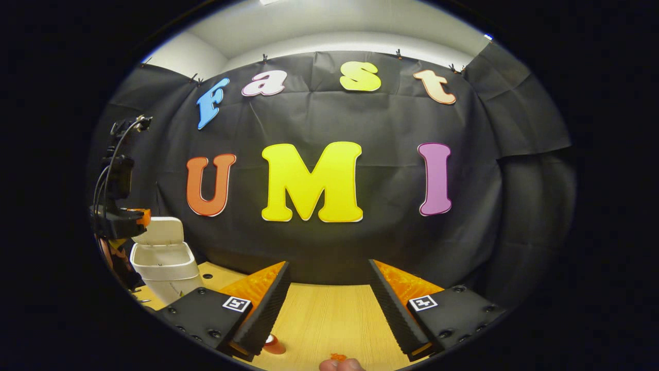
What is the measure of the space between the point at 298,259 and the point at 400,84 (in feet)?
3.418

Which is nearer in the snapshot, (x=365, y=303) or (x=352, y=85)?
(x=365, y=303)

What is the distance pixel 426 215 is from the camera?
558 mm

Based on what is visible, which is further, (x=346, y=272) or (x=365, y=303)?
(x=346, y=272)

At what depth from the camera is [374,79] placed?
62.7 centimetres

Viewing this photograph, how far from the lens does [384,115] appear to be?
0.599 meters

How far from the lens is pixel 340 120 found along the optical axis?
0.602 metres

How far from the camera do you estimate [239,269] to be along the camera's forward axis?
2.080 feet

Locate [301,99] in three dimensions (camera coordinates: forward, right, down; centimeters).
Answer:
(62.0, -13.0, -45.8)

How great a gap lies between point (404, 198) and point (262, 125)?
2.165 feet

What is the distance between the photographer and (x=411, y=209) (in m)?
0.562

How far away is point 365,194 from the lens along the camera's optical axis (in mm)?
571

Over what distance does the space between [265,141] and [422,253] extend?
0.842m

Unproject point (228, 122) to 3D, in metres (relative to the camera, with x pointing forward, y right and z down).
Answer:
(0.616, -0.491, -0.366)

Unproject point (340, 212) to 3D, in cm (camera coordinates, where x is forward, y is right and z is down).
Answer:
(57.2, 3.1, 8.6)

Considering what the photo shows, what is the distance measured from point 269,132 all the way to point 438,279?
43.91 inches

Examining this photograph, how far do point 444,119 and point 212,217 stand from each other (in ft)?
3.838

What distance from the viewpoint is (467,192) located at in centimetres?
53.7

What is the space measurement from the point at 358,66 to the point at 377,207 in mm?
832

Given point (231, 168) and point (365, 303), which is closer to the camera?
point (365, 303)

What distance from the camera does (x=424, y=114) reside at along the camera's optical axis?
22.73 inches
